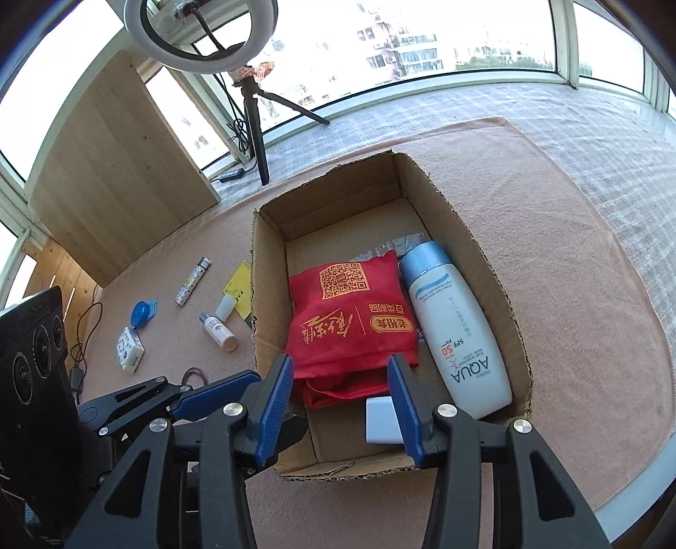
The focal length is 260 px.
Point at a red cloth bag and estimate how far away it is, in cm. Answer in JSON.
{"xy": [351, 321], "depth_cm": 18.1}
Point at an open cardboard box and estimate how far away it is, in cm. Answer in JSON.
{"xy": [338, 199], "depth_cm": 27.3}
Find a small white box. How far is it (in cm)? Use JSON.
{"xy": [380, 418], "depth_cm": 16.1}
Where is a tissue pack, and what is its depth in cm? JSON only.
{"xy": [130, 351], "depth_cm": 31.3}
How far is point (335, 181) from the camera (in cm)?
25.5
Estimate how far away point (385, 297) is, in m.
0.189
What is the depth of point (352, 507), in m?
0.158
